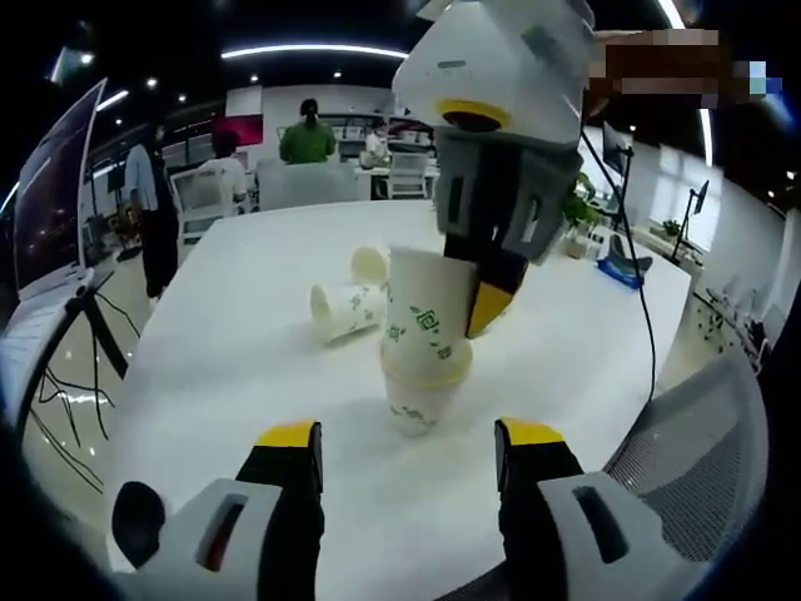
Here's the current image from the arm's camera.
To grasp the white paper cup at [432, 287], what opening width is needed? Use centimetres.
About 5.2 cm
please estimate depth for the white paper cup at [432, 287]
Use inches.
About 6.0 in
